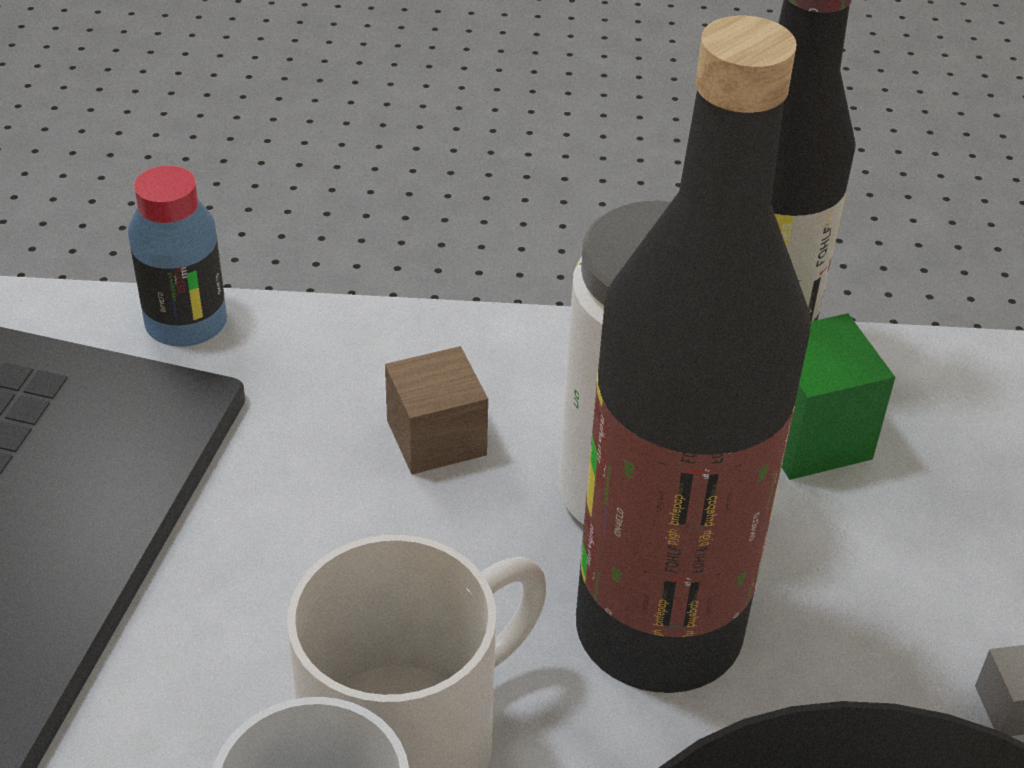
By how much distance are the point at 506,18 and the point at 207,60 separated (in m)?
0.47

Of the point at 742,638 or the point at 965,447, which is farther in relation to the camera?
the point at 965,447

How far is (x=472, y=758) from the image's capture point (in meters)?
0.63

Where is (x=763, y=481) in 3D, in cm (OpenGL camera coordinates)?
(9.6, -3.7, -60.4)

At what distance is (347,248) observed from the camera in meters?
2.06

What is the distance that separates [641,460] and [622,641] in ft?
0.36

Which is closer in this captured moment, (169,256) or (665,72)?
(169,256)

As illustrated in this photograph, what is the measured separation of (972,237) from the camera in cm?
211.8

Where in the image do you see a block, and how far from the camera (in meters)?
(837, 400), 0.744 meters

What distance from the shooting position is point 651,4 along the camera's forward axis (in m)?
2.52

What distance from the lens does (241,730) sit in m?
0.55

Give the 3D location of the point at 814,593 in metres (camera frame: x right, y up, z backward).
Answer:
(0.139, -0.096, -0.725)

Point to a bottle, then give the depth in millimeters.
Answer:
[696,388], 556 millimeters

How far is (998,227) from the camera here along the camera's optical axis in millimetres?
2135

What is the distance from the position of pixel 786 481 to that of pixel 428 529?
178mm

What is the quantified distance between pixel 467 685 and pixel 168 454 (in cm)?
24.1

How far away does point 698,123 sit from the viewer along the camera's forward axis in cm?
51.6

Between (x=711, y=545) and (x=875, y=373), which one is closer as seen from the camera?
(x=711, y=545)

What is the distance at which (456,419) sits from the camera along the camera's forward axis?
2.478 ft
